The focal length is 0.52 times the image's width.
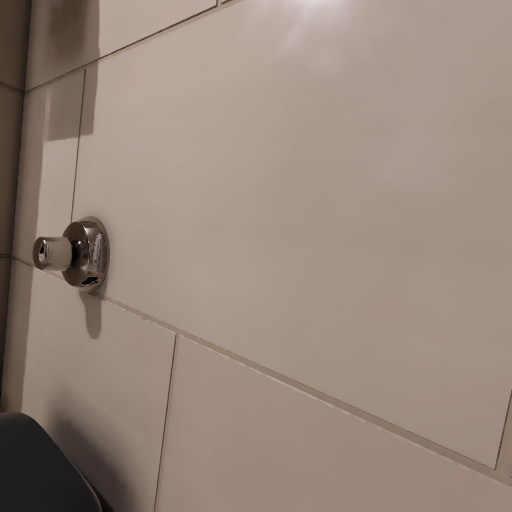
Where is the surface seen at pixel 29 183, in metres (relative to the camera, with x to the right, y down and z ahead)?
(-0.330, -0.106, 0.406)

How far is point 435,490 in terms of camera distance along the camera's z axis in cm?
12.8

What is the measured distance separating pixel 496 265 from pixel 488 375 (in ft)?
0.15

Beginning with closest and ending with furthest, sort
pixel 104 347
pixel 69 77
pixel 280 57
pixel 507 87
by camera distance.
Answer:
1. pixel 507 87
2. pixel 280 57
3. pixel 104 347
4. pixel 69 77

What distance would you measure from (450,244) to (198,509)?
9.86 inches

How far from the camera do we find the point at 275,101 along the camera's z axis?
17.9cm

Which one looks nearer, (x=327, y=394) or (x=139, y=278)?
(x=327, y=394)

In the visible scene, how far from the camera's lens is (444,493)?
0.414ft

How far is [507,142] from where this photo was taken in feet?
0.38

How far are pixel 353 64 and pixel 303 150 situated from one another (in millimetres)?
50

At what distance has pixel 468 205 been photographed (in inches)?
4.86

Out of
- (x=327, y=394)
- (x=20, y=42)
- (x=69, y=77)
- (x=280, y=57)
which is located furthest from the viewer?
(x=20, y=42)

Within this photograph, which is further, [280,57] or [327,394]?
[280,57]

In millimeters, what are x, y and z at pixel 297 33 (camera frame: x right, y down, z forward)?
(26, -137, 171)

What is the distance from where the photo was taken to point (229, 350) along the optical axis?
196 millimetres

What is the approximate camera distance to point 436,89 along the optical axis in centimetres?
13.1

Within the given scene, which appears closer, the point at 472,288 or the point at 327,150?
the point at 472,288

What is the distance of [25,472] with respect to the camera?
237mm

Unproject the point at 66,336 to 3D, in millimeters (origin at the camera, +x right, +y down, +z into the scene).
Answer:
(-227, 96, 333)

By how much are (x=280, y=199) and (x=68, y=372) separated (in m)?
0.33

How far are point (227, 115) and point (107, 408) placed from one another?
0.30 metres

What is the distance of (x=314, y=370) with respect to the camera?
16.1 centimetres

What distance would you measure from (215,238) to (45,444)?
273mm
